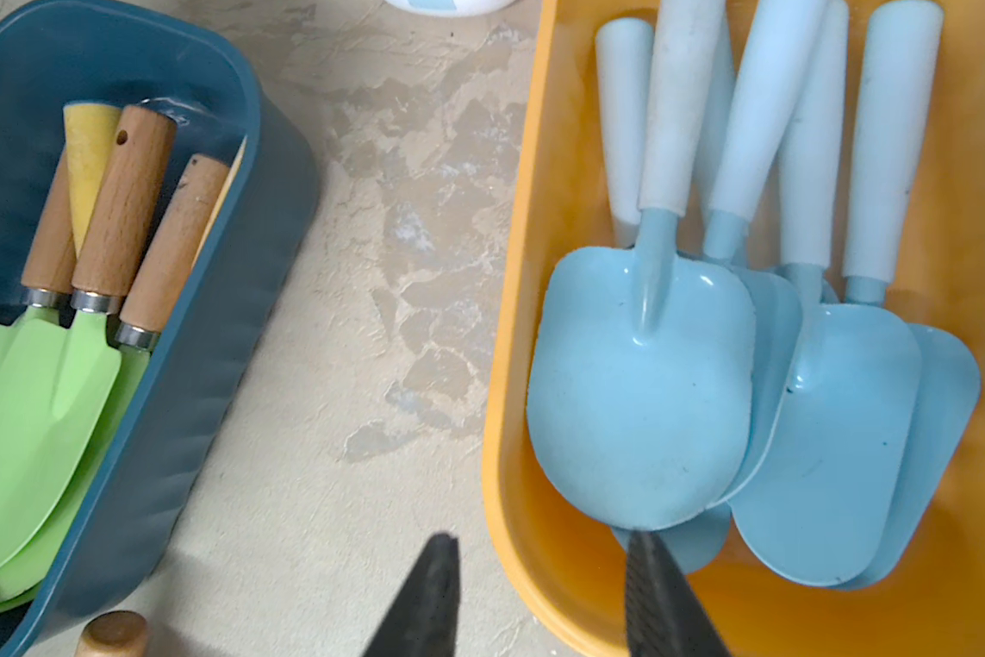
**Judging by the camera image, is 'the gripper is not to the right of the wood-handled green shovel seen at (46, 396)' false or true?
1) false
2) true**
1

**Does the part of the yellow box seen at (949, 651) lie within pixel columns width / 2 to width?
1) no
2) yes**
2

